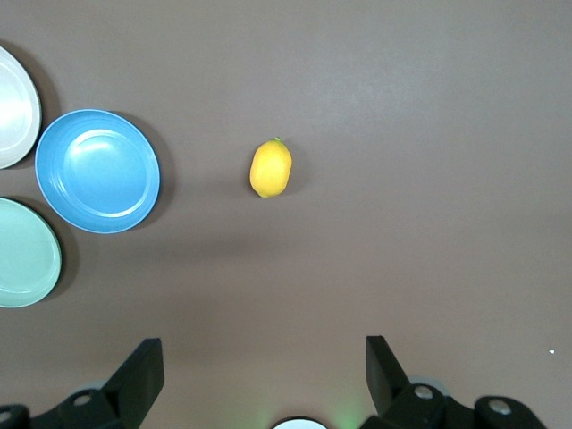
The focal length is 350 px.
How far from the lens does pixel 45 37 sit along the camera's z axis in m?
0.528

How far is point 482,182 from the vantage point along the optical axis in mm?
567

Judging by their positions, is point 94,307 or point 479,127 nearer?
point 479,127

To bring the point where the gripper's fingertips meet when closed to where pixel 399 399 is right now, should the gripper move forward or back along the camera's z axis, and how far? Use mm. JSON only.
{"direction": "back", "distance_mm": 60}

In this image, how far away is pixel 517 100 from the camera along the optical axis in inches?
21.09

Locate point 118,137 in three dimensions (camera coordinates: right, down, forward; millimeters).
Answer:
(-274, -127, 555)

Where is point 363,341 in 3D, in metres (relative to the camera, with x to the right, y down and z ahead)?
(0.140, 0.234, 0.641)

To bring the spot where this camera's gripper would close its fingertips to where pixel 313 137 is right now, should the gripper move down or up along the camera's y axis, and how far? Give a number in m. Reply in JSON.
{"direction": "up", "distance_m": 0.186}

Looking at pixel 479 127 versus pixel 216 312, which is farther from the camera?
pixel 216 312

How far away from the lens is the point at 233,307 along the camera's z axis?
2.065 ft

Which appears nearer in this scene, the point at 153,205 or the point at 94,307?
the point at 153,205

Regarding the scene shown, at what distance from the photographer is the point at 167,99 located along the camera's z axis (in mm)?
547

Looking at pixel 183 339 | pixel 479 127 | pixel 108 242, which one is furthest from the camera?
pixel 183 339

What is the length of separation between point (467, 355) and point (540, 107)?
1.471ft

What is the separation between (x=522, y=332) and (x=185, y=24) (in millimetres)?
783

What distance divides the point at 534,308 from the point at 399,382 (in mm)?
659

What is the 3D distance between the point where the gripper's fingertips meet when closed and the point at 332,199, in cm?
43.4

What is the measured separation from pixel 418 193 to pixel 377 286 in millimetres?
178

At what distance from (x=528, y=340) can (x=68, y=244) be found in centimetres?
85.4

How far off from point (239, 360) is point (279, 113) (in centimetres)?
45.7

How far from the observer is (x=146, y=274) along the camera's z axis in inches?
24.32

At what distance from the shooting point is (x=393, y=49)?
1.715 feet

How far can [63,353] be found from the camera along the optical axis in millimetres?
660

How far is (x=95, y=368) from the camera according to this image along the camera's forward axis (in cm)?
66.7

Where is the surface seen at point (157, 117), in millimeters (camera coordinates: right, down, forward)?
(-210, -158, 554)

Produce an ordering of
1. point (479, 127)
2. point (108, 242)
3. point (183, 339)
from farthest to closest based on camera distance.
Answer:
point (183, 339) → point (108, 242) → point (479, 127)

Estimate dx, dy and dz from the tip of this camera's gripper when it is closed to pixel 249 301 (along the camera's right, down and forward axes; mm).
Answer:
(-59, 96, 463)
